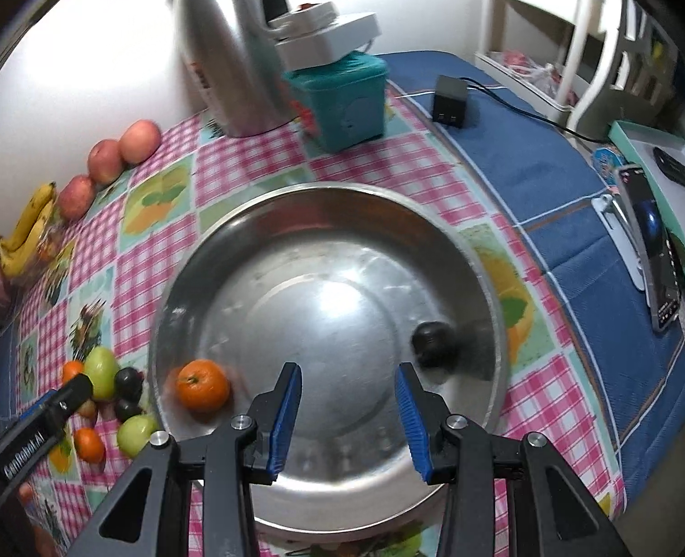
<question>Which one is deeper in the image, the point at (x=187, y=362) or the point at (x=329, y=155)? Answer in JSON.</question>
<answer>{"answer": "point at (x=329, y=155)"}</answer>
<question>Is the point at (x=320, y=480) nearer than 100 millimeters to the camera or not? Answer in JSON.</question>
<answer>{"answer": false}</answer>
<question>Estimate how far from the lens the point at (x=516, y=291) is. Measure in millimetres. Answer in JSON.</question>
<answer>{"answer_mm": 177}</answer>
